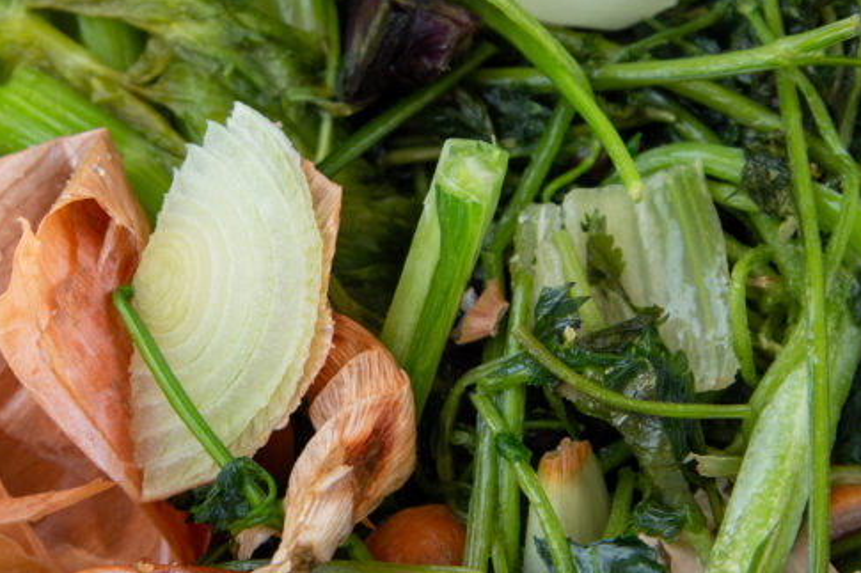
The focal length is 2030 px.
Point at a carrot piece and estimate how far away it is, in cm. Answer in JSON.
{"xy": [419, 541], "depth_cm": 32.8}
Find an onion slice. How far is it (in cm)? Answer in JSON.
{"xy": [233, 298], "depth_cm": 33.4}
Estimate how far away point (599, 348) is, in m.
0.326
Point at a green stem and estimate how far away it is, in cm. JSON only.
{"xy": [801, 196], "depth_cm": 32.5}
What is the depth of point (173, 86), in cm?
37.6
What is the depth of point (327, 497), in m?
0.314
